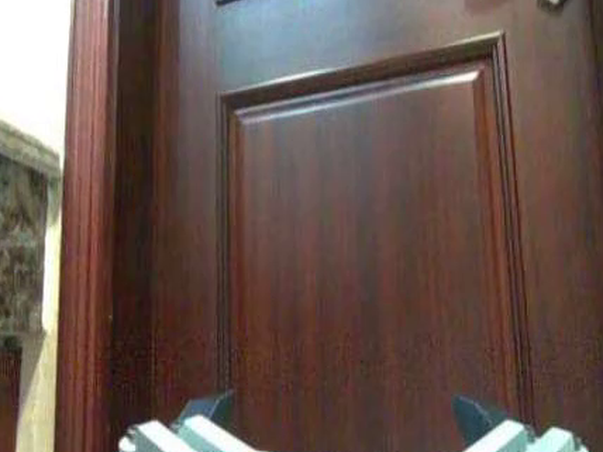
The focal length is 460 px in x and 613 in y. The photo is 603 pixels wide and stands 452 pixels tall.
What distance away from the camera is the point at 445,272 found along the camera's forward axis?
63.9cm

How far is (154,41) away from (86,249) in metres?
0.31

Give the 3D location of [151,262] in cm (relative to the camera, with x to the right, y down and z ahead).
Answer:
(-24.6, 4.6, 76.8)

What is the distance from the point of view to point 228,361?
2.360 ft

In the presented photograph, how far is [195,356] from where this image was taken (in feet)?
2.41

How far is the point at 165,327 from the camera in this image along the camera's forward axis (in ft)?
2.48

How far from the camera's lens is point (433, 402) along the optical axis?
0.62m

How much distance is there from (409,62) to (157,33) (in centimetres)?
44.2

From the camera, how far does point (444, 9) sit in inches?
27.31

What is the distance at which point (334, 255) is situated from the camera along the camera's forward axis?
69.2cm

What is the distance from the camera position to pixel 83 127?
0.72 m

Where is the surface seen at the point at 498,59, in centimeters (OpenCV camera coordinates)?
(28.3, -17.9, 65.7)

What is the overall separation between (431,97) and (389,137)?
0.07 metres

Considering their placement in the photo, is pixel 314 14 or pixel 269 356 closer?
pixel 269 356

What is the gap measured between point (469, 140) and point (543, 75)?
11.8cm

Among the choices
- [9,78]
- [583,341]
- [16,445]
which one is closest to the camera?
[583,341]

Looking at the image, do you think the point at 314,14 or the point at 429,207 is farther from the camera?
the point at 314,14

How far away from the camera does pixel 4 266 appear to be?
636 millimetres

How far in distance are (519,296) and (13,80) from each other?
793 millimetres

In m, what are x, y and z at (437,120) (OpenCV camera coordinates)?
(0.200, -0.116, 0.673)

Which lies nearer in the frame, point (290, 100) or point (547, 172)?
point (547, 172)

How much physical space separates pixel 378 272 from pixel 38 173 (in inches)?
20.12

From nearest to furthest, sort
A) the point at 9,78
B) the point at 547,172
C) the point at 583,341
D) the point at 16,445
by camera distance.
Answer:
1. the point at 583,341
2. the point at 547,172
3. the point at 16,445
4. the point at 9,78
